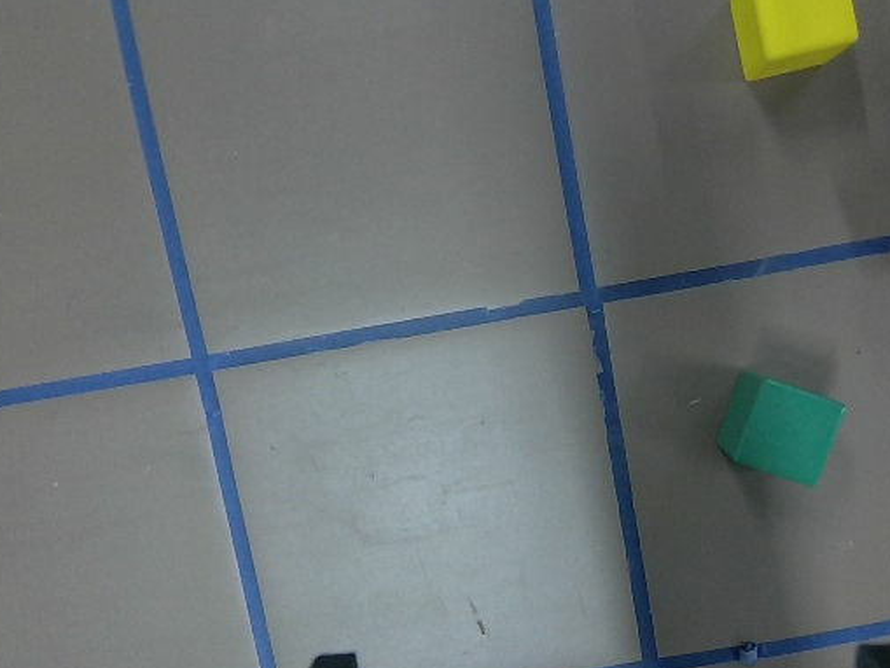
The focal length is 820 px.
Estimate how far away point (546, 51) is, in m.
0.462
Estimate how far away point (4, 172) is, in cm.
47.1
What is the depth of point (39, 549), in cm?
51.5
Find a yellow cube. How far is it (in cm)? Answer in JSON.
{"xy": [791, 4], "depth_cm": 42.2}
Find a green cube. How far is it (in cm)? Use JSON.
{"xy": [780, 429], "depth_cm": 45.3}
